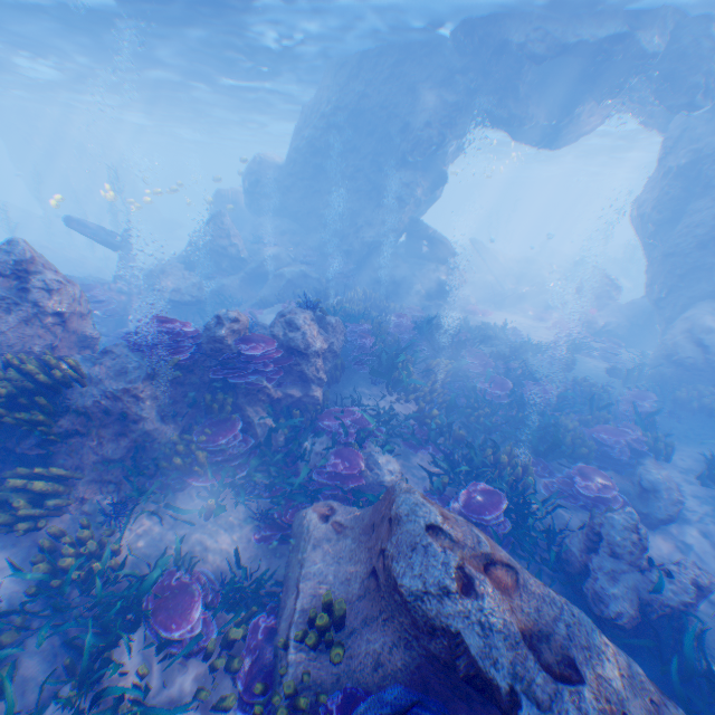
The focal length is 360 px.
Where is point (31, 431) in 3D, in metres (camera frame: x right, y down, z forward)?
(-5.57, 1.27, 6.12)

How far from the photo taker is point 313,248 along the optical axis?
848 inches

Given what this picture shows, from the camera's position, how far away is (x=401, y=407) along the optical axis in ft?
33.4

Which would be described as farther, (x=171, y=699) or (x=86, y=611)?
(x=86, y=611)

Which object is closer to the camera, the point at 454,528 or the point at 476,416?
the point at 454,528

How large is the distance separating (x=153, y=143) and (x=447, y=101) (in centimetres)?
5725

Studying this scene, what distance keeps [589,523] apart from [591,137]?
3680 centimetres

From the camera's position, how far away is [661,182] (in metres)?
15.8

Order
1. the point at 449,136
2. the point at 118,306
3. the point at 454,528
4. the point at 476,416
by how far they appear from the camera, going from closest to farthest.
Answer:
the point at 454,528
the point at 476,416
the point at 118,306
the point at 449,136

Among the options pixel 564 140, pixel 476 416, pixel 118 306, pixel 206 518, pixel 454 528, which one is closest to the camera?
pixel 454 528

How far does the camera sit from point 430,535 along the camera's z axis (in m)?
4.55

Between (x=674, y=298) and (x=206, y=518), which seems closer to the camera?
(x=206, y=518)

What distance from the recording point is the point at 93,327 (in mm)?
8406

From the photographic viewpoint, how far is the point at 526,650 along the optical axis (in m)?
3.70

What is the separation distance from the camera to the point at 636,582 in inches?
229

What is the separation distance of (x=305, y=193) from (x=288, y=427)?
17459 mm

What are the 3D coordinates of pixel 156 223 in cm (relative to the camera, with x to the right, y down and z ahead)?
(-2510, -1671, 4475)

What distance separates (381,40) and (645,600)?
68.8 feet

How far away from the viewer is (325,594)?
468 centimetres

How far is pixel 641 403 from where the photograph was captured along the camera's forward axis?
12.1 m

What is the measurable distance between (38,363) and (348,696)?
702 centimetres

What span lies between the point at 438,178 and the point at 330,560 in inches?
774

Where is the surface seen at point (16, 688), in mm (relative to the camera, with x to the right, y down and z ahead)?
(-4371, 4242, 4578)
